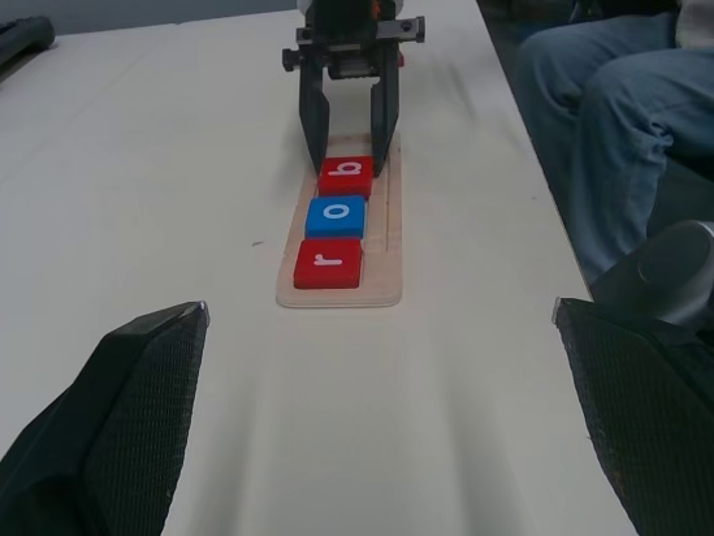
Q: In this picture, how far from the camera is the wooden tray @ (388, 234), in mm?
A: 268 mm
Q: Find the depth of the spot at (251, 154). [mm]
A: 351 mm
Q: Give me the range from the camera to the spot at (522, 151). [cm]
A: 32.9 cm
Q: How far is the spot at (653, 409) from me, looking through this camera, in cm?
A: 7.4 cm
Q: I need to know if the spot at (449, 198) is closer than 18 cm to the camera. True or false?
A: false
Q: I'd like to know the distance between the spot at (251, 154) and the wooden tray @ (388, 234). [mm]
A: 136 mm
